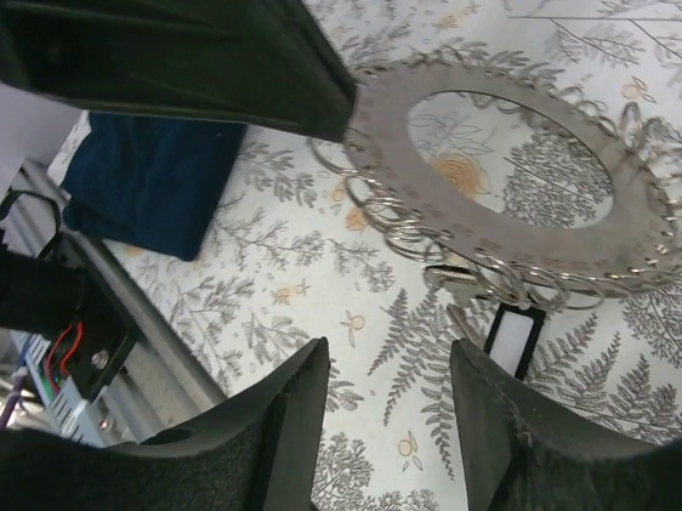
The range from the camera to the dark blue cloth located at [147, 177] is 376 millimeters.
